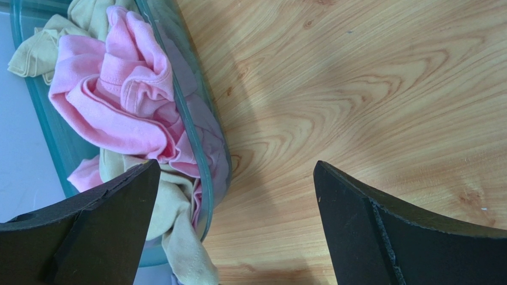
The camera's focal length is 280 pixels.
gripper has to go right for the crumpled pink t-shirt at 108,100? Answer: no
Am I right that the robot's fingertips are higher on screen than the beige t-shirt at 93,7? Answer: no
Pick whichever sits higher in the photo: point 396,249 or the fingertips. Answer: the fingertips
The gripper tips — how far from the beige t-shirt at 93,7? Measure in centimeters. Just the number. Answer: 30.1
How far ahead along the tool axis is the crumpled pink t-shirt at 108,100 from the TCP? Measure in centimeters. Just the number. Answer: 6.3
